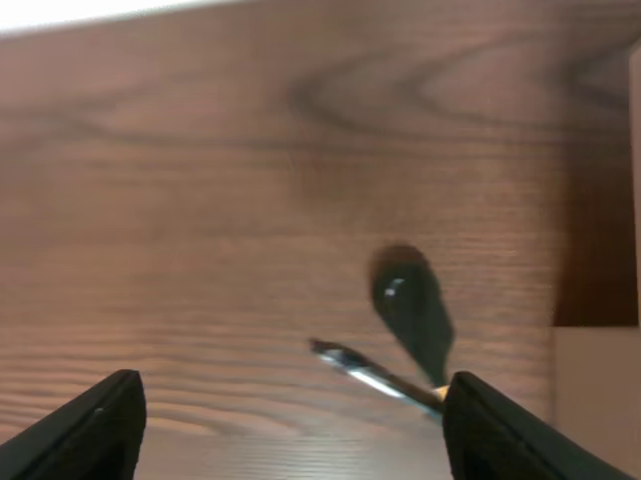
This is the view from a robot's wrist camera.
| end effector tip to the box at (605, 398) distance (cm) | 22 |
